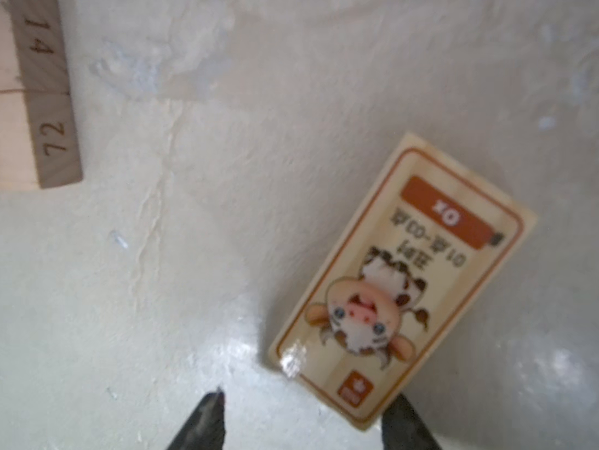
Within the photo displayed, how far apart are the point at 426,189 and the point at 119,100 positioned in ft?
0.285

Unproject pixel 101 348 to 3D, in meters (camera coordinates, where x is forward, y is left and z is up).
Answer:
(0.128, 0.067, -0.039)

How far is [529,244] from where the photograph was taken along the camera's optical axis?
0.082 meters

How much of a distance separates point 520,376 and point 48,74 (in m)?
0.143

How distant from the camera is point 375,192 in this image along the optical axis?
0.255ft

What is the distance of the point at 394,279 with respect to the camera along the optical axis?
78 mm

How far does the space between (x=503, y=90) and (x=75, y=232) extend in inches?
4.97

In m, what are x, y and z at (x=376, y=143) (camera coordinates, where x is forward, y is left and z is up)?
(0.087, -0.018, 0.018)

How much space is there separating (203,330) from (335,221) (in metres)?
0.052

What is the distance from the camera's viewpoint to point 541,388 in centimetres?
8.9

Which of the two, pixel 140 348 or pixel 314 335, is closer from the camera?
pixel 314 335

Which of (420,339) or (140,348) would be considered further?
(140,348)

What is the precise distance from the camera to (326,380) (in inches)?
3.58

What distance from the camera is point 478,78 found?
78mm

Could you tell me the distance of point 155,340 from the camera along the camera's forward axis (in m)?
0.120

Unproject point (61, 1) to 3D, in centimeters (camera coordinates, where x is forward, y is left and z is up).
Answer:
(10.3, 6.7, 5.9)

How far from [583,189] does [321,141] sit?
5.7cm

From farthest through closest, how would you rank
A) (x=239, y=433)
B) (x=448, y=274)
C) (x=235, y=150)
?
1. (x=239, y=433)
2. (x=235, y=150)
3. (x=448, y=274)

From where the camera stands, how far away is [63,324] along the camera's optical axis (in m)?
0.131

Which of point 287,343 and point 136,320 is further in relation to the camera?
point 136,320

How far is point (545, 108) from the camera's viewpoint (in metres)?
0.075

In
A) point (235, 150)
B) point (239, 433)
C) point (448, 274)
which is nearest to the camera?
point (448, 274)

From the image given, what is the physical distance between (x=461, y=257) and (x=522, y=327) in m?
0.029
